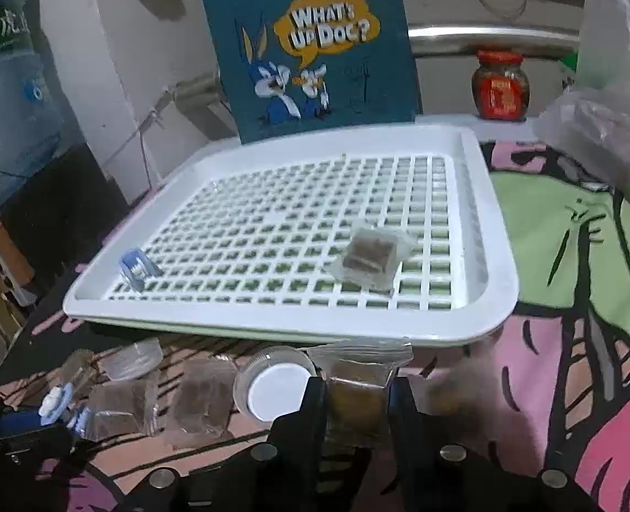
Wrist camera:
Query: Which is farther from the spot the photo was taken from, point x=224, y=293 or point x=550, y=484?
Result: Point x=224, y=293.
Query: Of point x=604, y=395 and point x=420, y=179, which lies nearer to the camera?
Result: Point x=604, y=395.
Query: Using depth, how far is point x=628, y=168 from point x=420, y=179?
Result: 19.1cm.
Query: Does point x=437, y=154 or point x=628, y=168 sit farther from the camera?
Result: Point x=437, y=154.
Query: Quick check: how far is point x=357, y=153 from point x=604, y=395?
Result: 29.8cm.
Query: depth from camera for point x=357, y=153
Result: 33.3cm.
